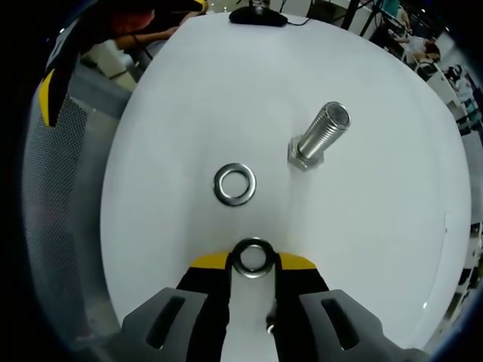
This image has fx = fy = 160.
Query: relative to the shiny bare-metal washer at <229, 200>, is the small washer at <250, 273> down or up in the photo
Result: down
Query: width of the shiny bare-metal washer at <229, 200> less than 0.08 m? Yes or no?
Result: yes
